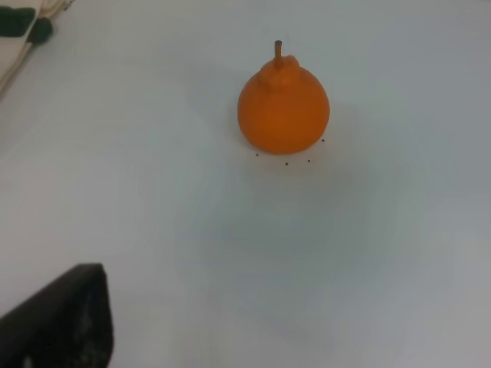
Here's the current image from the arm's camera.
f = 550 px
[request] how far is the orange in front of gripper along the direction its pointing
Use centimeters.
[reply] 30.8 cm
